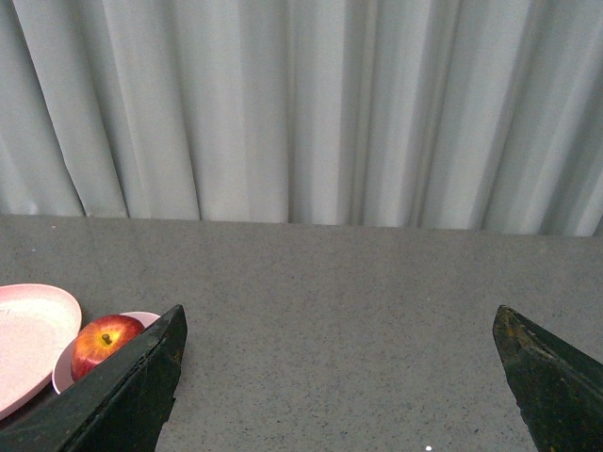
In tool terms, how much left/right and up/down until the tool tip points at the apple at 105,344, in cm? Roughly is fine. Number only. Positive means right and down.
Answer: [-20, 20]
how far ahead along the gripper direction is the apple at 105,344
(in cm) Roughly is fine. Number only.
Answer: 18
